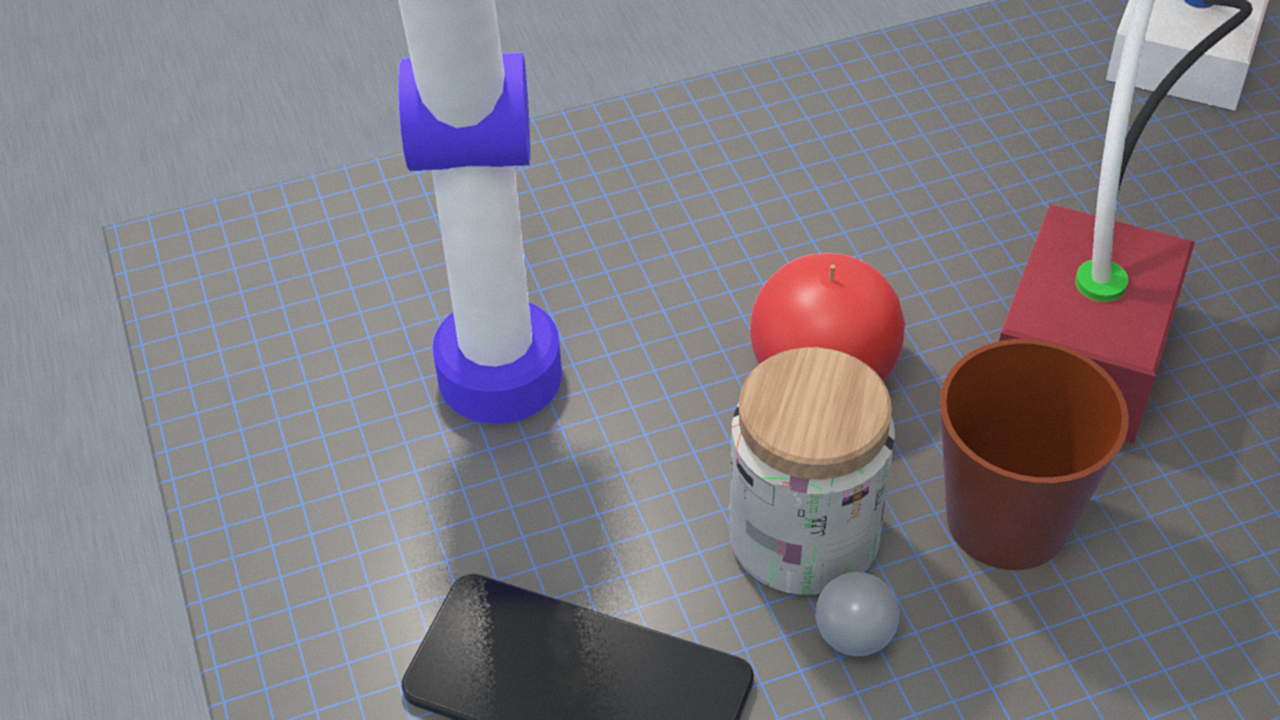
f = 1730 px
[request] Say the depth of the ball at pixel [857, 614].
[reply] Somewhere near 80.9 cm.
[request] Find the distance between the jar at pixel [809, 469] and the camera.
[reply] 78.1 cm or so.
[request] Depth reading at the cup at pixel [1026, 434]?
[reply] Around 88.3 cm.
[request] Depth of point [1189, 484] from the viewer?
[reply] That's 89.9 cm.
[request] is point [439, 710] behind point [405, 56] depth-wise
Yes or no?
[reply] No.
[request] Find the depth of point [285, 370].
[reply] Around 96.5 cm.
